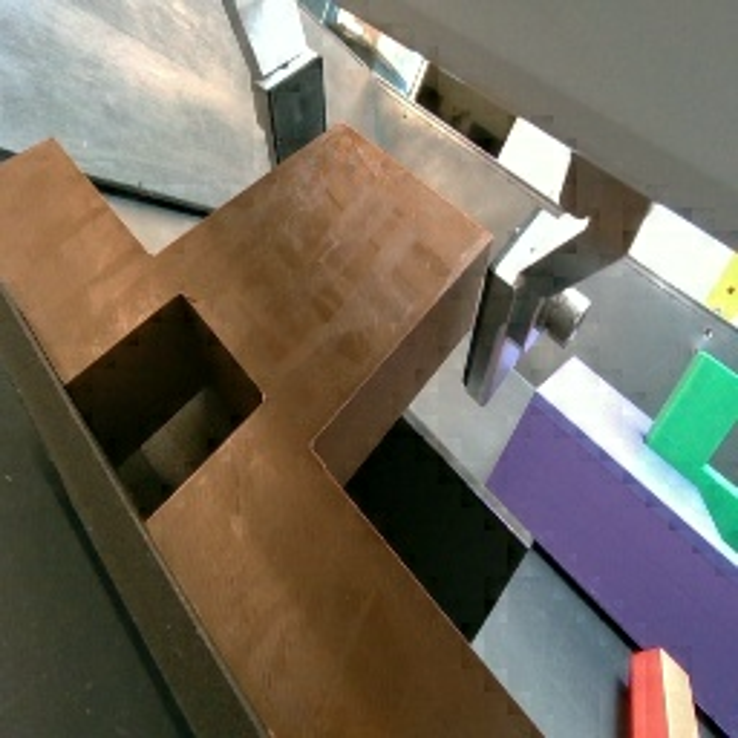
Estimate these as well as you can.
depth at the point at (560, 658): 7.1 inches
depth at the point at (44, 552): 4.2 inches
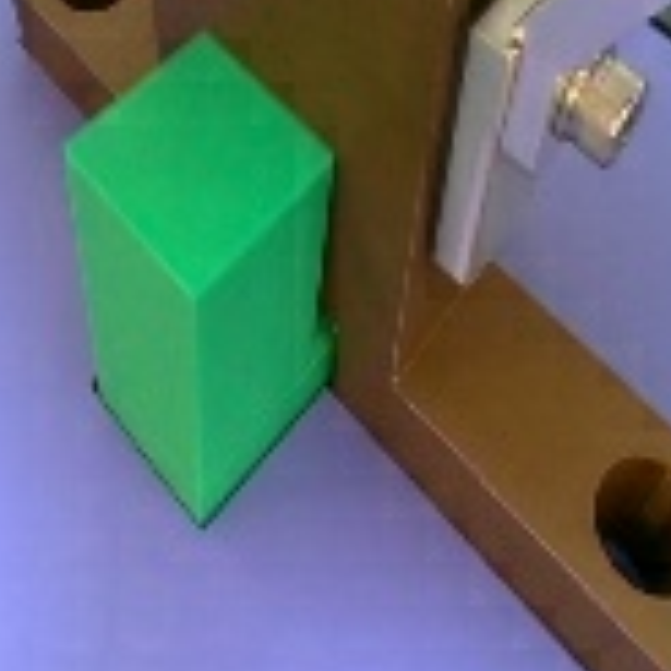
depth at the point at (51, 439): 6.5 inches
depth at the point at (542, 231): 8.0 inches
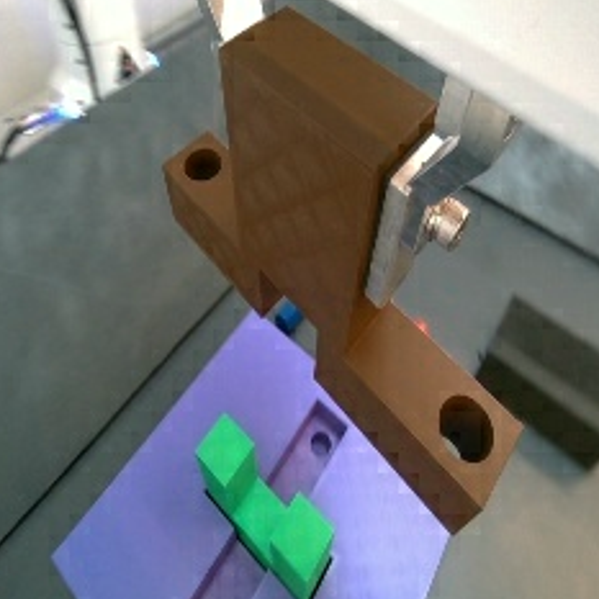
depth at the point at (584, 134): 2.5 inches
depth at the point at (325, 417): 14.6 inches
